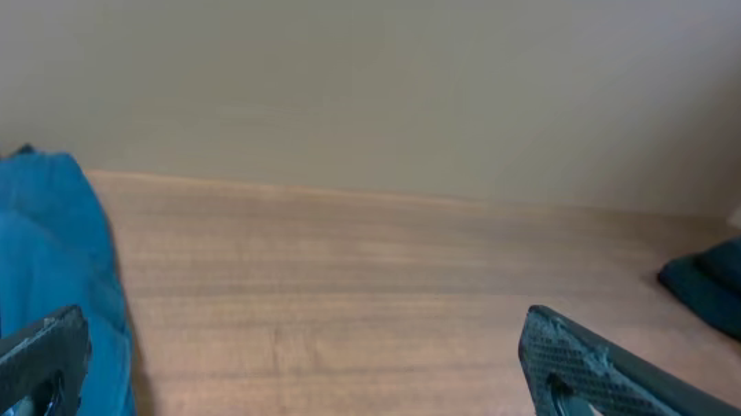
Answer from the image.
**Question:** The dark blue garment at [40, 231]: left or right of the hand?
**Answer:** left

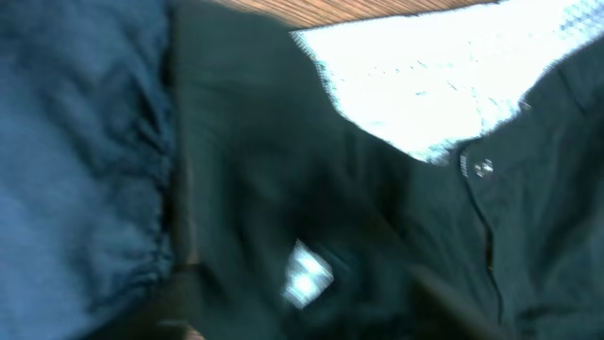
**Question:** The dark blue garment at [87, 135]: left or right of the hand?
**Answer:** left

